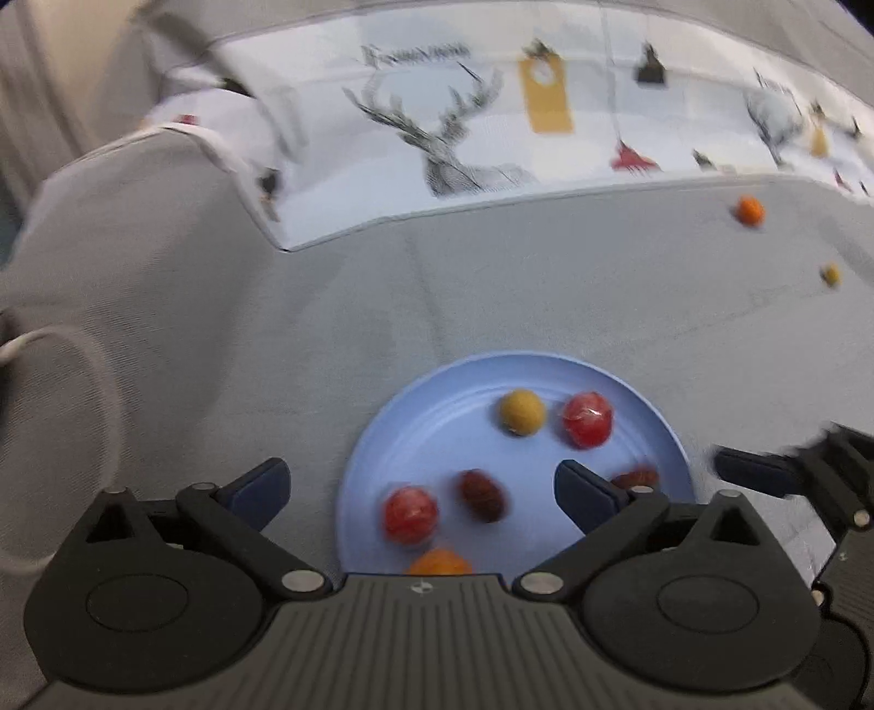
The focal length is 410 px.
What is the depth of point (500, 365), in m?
0.257
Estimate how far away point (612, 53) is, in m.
0.382
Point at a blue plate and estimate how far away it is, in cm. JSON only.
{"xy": [645, 407], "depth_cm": 22.3}
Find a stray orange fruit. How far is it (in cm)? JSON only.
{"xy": [749, 211], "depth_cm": 34.8}
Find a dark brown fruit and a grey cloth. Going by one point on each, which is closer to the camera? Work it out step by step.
Dark brown fruit: pixel (482, 495), depth: about 21.3 cm
Grey cloth: pixel (383, 295), depth: about 33.6 cm
Compare the depths: 21.3 < 33.6
Answer: dark brown fruit
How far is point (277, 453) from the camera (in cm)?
24.2
